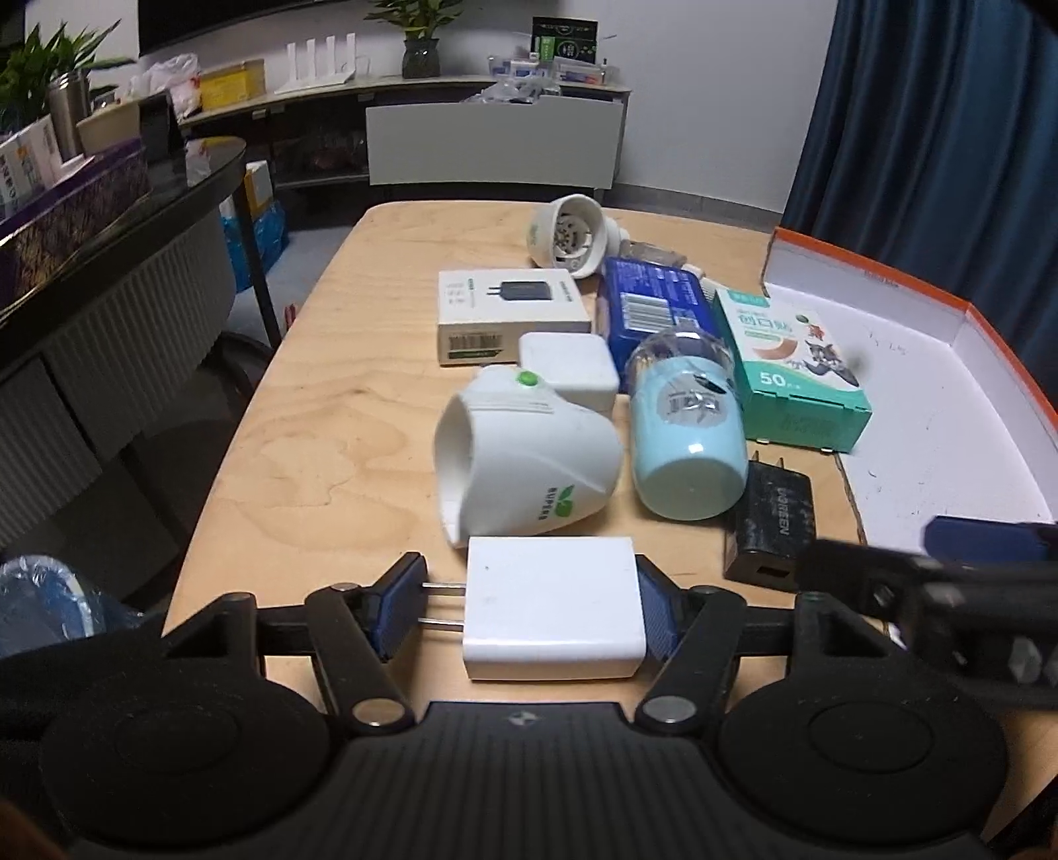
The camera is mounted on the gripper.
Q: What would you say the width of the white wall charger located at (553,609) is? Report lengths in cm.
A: 4.7 cm
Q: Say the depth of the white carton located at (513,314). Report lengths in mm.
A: 225 mm
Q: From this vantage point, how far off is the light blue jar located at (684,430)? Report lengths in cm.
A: 16.1 cm
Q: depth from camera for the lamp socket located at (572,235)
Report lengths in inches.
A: 11.1 in
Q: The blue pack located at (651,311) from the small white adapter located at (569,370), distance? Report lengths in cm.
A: 6.4 cm
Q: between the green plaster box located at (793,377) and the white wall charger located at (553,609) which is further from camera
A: The green plaster box
